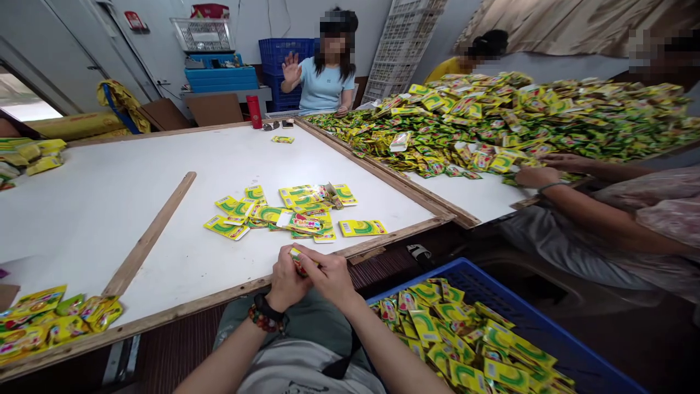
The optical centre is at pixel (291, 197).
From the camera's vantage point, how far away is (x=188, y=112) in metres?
2.239

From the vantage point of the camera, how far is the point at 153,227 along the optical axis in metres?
0.465

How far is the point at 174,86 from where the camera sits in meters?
2.047

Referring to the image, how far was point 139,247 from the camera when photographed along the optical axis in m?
0.413

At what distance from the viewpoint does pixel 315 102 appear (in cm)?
122.0

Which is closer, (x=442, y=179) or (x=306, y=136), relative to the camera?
(x=442, y=179)

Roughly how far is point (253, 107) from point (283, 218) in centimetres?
90.9

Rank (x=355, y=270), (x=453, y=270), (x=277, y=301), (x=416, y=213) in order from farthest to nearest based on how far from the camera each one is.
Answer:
1. (x=355, y=270)
2. (x=453, y=270)
3. (x=416, y=213)
4. (x=277, y=301)

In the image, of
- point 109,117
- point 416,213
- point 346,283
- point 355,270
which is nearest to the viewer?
point 346,283

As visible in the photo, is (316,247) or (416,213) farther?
(416,213)

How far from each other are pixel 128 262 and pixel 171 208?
0.216 m

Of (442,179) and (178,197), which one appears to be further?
(442,179)

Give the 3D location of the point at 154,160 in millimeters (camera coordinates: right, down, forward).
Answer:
(-734, -262, 916)

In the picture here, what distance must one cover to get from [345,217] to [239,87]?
2.398m

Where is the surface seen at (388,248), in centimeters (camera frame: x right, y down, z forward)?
(63.3, 44.0, 110.9)

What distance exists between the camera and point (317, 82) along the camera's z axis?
1108mm

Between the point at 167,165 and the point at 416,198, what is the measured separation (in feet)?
3.787

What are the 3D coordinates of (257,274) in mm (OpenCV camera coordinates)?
(-78, 230, 384)

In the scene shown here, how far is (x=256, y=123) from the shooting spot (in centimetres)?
103.2

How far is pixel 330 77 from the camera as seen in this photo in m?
1.097

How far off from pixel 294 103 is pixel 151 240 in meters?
2.459

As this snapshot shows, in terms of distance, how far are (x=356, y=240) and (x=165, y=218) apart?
543 mm

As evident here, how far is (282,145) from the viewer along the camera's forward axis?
35.19 inches
